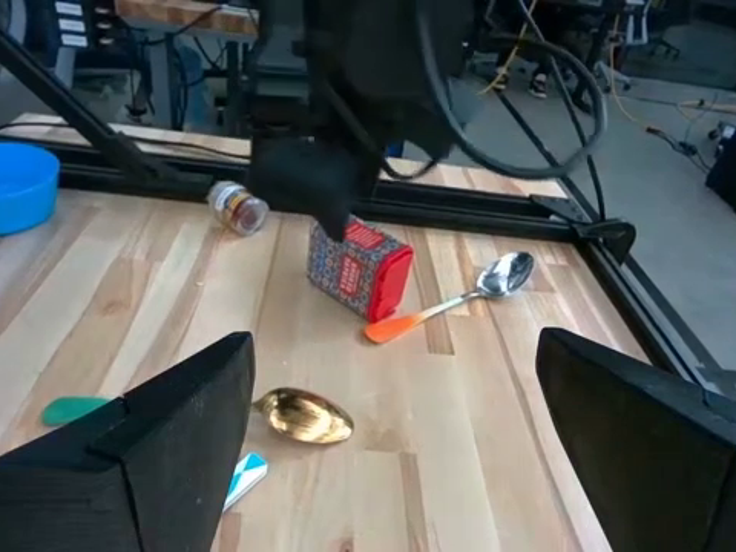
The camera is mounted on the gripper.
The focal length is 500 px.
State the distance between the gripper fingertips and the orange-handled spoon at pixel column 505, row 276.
Distance from the claw tips to the orange-handled spoon at pixel column 505, row 276 is estimated at 398 mm.

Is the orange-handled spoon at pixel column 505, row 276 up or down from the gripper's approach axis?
In the end effector's frame, the vertical direction toward the orange-handled spoon at pixel column 505, row 276 is down.

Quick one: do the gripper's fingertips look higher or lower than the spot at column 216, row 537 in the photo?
The gripper's fingertips are higher in the photo.

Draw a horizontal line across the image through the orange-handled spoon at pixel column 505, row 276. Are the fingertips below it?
Yes.

